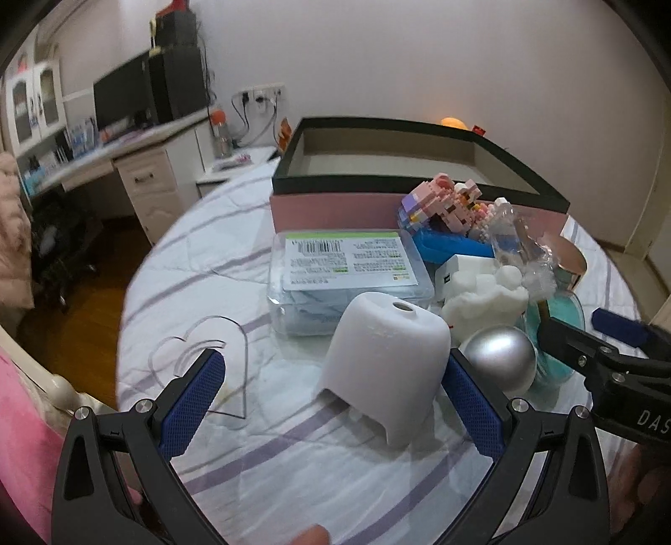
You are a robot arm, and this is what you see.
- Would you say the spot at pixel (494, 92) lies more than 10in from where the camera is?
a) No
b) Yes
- b)
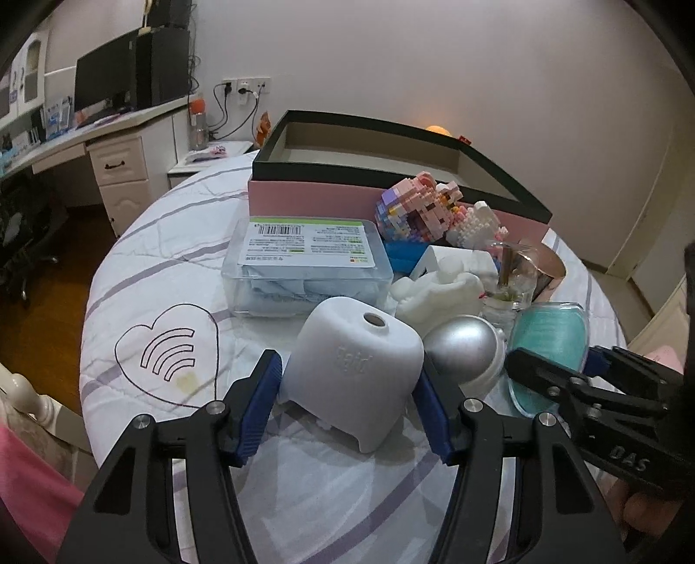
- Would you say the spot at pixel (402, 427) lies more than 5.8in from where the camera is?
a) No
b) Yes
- a)
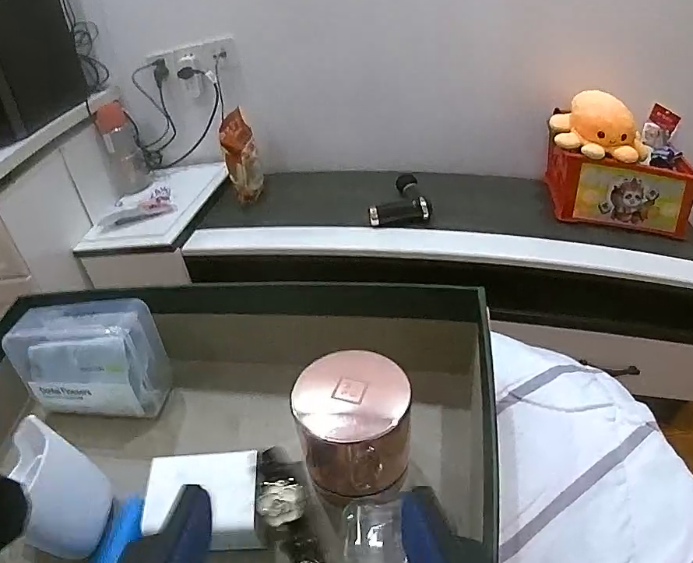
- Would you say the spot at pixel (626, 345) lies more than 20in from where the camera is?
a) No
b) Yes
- b)
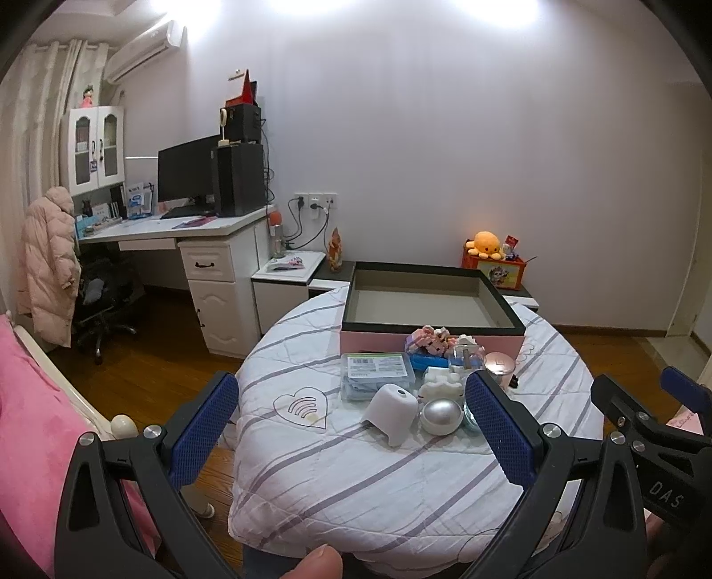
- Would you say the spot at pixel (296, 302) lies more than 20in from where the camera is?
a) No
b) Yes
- b)
